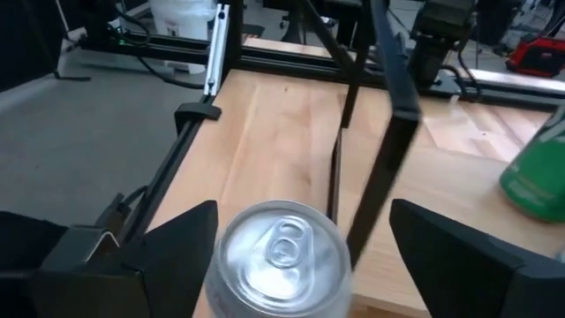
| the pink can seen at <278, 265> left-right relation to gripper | left |
